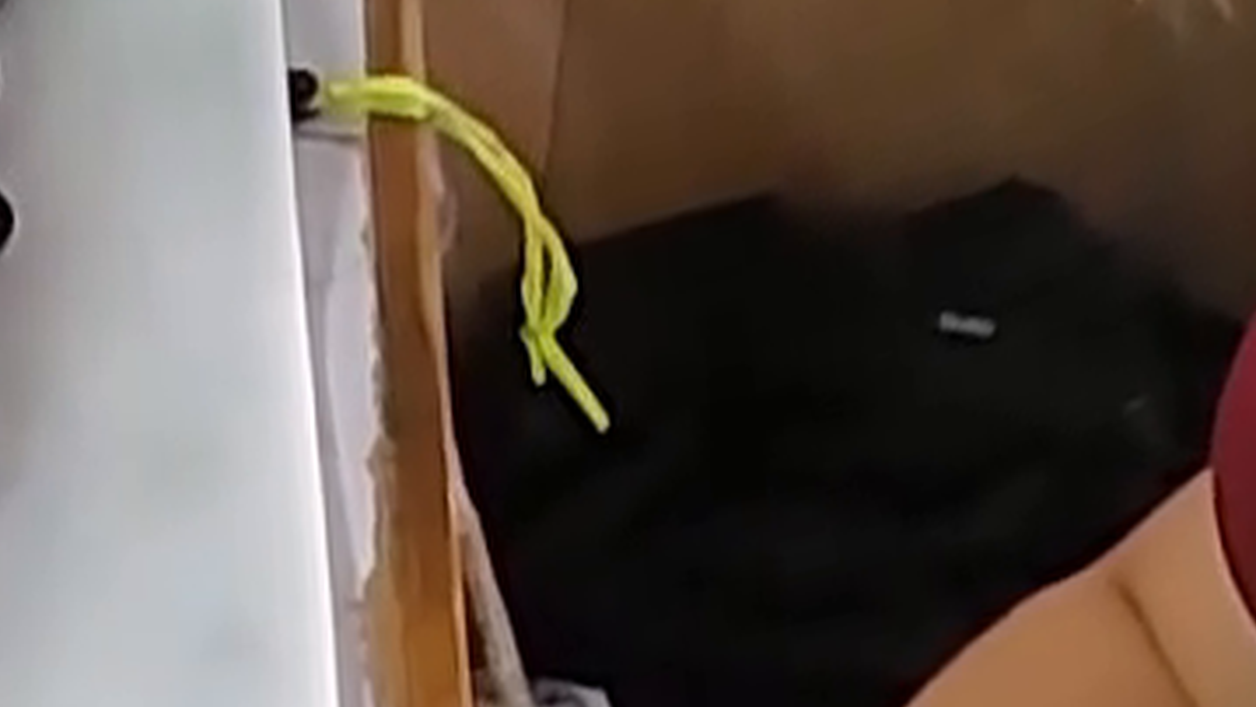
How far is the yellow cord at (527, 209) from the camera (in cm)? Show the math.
Edges: (291, 71), (610, 420)
Physical span ≈ 15.0 cm
Span in the image = √((610 − 291)² + (420 − 71)²) = 473 px
Focal length ≈ 2330 px
Distance from the camera = focal length × physical span / span in the image = 2330 × 15.0 / 473 = 73.9 cm
